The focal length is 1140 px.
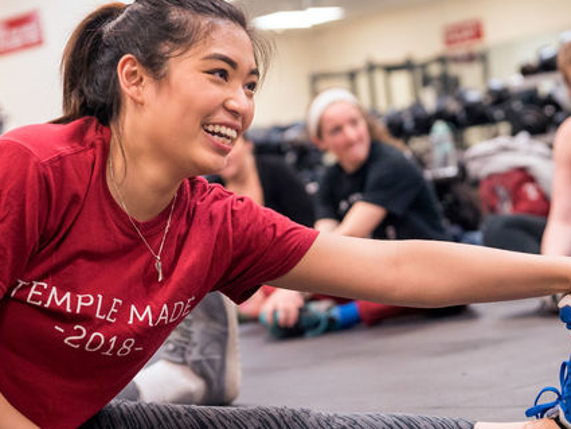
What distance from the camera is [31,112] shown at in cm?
836

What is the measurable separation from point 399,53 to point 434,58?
244 mm

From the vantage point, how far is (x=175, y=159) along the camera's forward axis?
1.54 m

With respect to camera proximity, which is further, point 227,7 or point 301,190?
point 301,190

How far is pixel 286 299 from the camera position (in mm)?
4624

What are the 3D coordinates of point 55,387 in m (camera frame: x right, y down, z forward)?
(-0.32, 0.24, 1.57)

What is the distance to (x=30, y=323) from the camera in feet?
4.95

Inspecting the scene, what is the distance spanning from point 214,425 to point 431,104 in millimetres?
6288

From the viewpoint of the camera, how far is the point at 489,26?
25.6 feet

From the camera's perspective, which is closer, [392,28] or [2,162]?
[2,162]

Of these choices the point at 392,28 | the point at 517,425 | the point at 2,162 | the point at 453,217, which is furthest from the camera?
the point at 392,28

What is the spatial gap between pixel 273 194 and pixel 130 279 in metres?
3.11

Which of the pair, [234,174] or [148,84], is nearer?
[148,84]

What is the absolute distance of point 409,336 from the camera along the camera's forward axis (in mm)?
4090

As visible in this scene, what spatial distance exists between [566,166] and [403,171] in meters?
0.75

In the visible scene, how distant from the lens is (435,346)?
3708 mm

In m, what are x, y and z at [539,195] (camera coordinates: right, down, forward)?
(1.22, -0.09, 5.49)

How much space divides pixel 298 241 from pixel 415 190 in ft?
9.33

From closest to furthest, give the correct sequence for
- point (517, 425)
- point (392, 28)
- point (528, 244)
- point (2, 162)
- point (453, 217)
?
point (2, 162), point (517, 425), point (528, 244), point (453, 217), point (392, 28)

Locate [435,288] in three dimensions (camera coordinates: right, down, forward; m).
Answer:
(0.22, 0.11, 1.68)

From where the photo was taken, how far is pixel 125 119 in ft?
5.17

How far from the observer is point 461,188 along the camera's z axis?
254 inches

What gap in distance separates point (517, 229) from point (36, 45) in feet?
15.8
